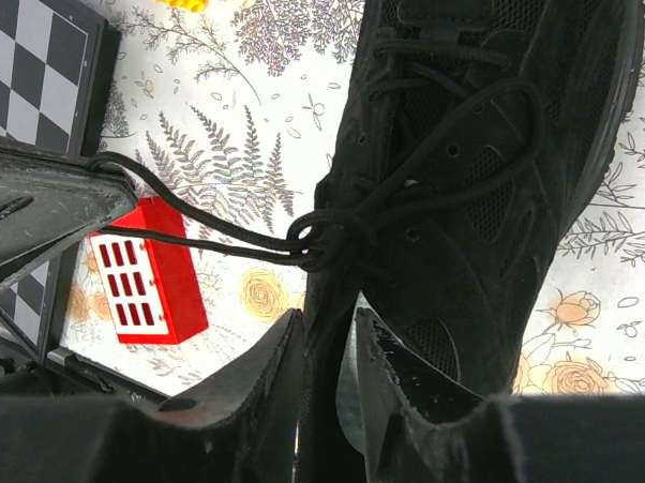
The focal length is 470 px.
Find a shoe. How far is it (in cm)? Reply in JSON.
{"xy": [492, 85], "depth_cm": 14.1}
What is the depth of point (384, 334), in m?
0.119
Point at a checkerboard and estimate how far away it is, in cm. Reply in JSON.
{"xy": [3, 63], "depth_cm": 34.3}
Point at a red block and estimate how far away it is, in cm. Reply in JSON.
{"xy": [148, 272], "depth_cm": 30.6}
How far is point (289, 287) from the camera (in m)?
0.295
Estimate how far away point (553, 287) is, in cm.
22.0
